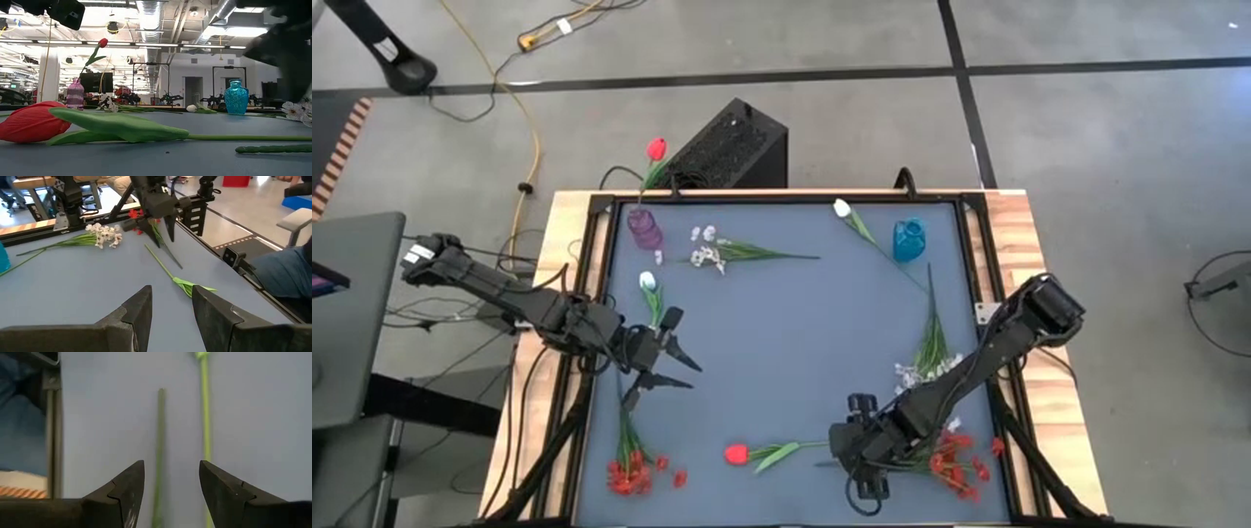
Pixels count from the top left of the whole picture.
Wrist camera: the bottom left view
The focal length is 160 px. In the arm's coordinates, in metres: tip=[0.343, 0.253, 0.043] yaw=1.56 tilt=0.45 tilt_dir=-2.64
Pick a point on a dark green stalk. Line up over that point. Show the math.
Dark green stalk: at (160, 450)
Where the gripper would land: (178, 462)
Gap right in the picture ≈ -0.017 m
Gap up in the picture ≈ 0.011 m
Picture right, in the arm's axes = (cos(yaw), sin(yaw)) = (cos(1.56), sin(1.56)) = (0.011, 1.000)
Picture up, in the arm's axes = (-sin(yaw), cos(yaw)) = (-1.000, 0.011)
Move = gap right × picture right + gap up × picture up = -0.017 × (0.011, 1.000) + 0.011 × (-1.000, 0.011) = (-0.011, -0.017) m
Target = tip + move = (0.343, 0.253) + (-0.011, -0.017) = (0.332, 0.236) m
Length of the move = √((-0.011)² + (-0.017)²) = 0.02025 m
Lined up before moving (within 0.02 m)? 0.02025 ≥ 0.02, so no
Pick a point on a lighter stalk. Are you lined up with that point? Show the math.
Lighter stalk: at (205, 410)
Where the gripper would land: (178, 462)
Gap right in the picture ≈ 0.024 m
Gap up in the picture ≈ 0.045 m
Picture right, in the arm's axes = (cos(yaw), sin(yaw)) = (cos(1.56), sin(1.56)) = (0.011, 1.000)
Picture up, in the arm's axes = (-sin(yaw), cos(yaw)) = (-1.000, 0.011)
Move = gap right × picture right + gap up × picture up = 0.024 × (0.011, 1.000) + 0.045 × (-1.000, 0.011) = (-0.045, 0.024) m
Target = tip + move = (0.343, 0.253) + (-0.045, 0.024) = (0.298, 0.277) m
Length of the move = √((-0.045)² + 0.024²) = 0.051 m
Lined up (within 0.02 m)? 0.051 ≥ 0.02, so no
